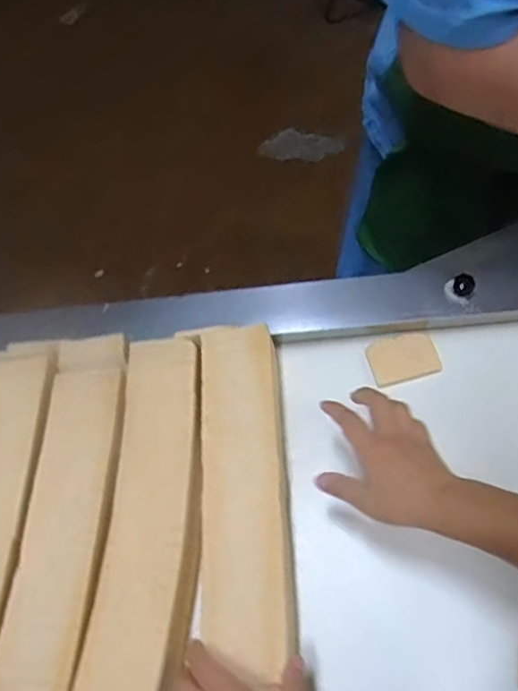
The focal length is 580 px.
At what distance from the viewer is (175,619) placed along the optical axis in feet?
1.64

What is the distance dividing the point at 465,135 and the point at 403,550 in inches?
18.26

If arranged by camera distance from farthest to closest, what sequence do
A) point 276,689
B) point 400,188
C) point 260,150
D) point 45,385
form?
point 260,150
point 400,188
point 45,385
point 276,689

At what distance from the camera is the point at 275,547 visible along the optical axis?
0.52 meters

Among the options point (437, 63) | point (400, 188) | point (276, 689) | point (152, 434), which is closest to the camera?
point (276, 689)

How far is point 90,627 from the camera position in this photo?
50.8 cm

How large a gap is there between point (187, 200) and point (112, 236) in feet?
1.01

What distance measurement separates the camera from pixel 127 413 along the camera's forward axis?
61.7cm

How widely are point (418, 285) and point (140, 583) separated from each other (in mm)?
452

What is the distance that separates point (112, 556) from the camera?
54.0 centimetres

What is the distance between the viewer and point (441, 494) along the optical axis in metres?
0.46

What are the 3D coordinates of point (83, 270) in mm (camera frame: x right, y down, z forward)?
(-609, -256, 2083)

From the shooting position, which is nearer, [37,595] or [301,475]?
[37,595]

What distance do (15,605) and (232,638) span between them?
0.21 metres

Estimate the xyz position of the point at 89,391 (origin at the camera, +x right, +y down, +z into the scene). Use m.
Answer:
(-0.185, 0.051, 0.642)

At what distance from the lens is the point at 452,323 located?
66.6cm

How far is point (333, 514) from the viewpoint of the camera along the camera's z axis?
585 millimetres

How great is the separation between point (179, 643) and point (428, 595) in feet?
0.79

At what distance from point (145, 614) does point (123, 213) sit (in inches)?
79.65

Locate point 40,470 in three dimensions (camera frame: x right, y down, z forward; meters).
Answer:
(-0.225, 0.129, 0.601)

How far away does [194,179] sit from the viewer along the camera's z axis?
2.40 metres

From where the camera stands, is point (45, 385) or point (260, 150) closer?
point (45, 385)

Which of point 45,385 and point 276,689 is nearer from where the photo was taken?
point 276,689
